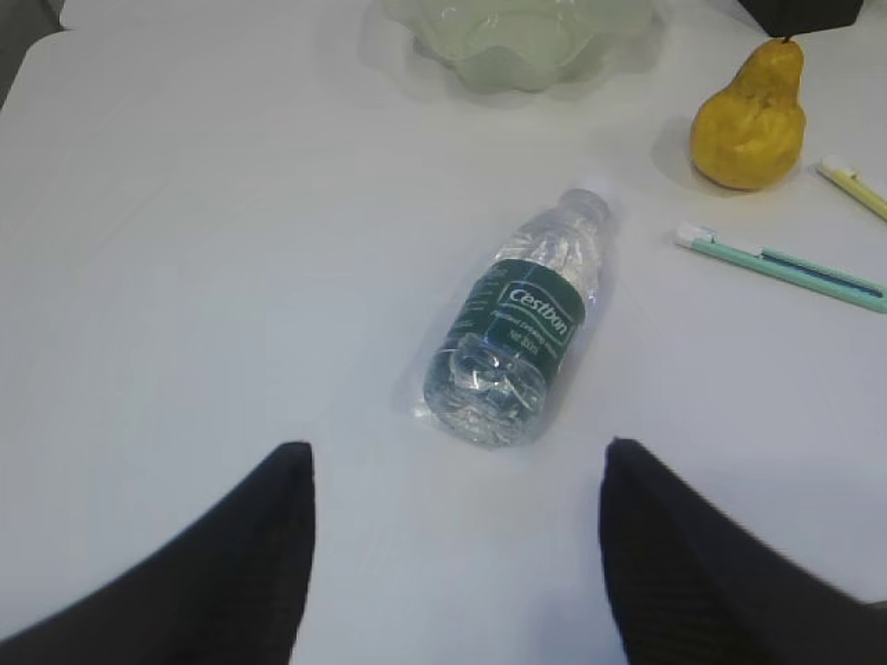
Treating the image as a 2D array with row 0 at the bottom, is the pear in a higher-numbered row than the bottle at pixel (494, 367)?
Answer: yes
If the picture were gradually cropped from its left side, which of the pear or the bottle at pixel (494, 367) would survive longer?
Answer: the pear
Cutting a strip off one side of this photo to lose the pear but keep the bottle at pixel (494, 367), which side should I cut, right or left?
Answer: right
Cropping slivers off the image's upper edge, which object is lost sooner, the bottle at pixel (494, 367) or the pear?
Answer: the pear
